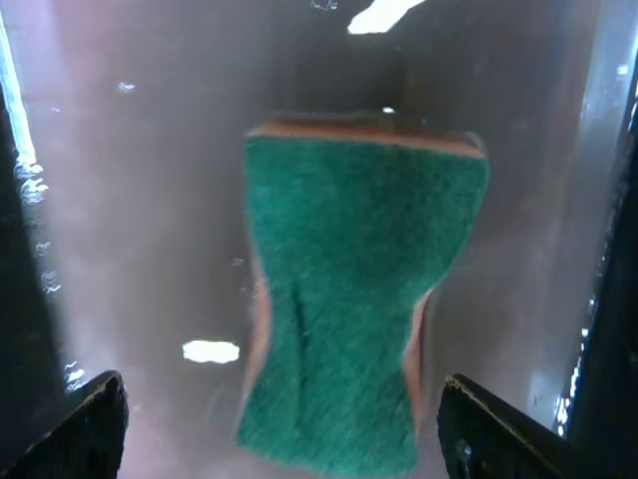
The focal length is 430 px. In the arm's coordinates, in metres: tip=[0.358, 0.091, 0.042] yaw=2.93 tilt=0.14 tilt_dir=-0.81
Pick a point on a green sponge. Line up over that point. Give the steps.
Green sponge: pixel (366, 194)
Where the gripper would land: (288, 347)
Error right in the picture ≈ 0.017 m
Error up in the picture ≈ 0.041 m
Picture right, in the arm's axes = (cos(yaw), sin(yaw)) = (cos(2.93), sin(2.93)) = (-0.978, 0.210)
Picture up, in the arm's axes = (-sin(yaw), cos(yaw)) = (-0.210, -0.978)
Move = error right × picture right + error up × picture up = 0.017 × (-0.978, 0.210) + 0.041 × (-0.210, -0.978) = (-0.025, -0.037) m
Goal = tip + move = (0.358, 0.091) + (-0.025, -0.037) = (0.333, 0.054) m
Length of the move = √((-0.025)² + (-0.037)²) = 0.045 m
Lined up to begin with (within 0.02 m)? 0.045 ≥ 0.02, so no
